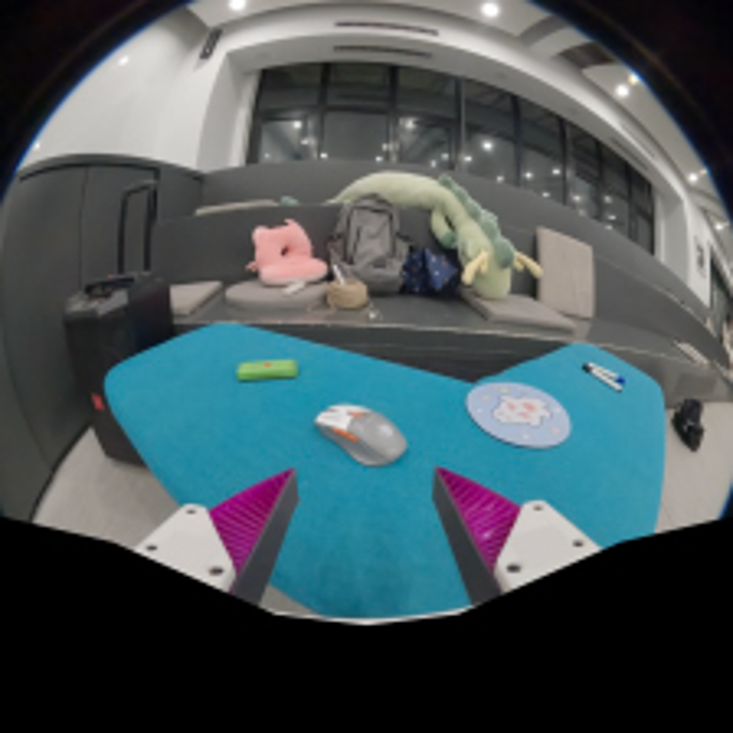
> How broad is the mouse at pixel 368,436? Report lengths in mm. Tell me briefly.
The mouse at pixel 368,436: about 57 millimeters.
> Estimate the camera's range to the mouse at pixel 368,436. Report lengths in mm. Tell me briefly.
Depth: 336 millimeters.
